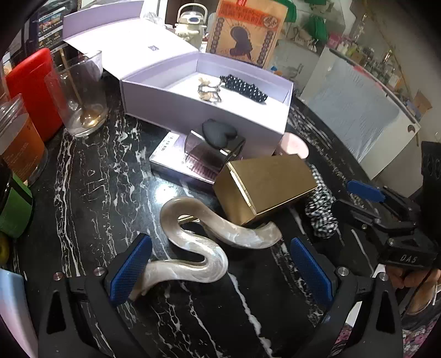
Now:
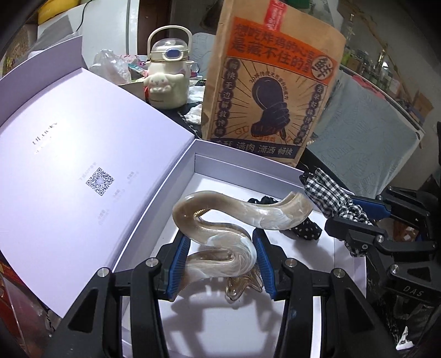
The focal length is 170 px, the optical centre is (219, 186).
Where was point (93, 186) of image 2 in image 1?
[150, 48]
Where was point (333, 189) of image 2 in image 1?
moved
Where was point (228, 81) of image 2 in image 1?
[218, 27]
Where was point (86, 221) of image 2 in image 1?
[144, 54]
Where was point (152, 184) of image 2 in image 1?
[175, 55]
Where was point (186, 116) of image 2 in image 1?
hidden
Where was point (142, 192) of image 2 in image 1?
[170, 55]
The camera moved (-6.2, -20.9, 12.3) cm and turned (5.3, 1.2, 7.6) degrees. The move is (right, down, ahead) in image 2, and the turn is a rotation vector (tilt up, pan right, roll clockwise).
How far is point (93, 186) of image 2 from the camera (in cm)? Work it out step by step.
In image 1: (150, 48)
Lens distortion: too large to triangulate
Estimated depth ≈ 10.5 cm
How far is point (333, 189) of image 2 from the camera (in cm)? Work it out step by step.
In image 1: it moved, so can't triangulate
Estimated depth ≈ 12.1 cm
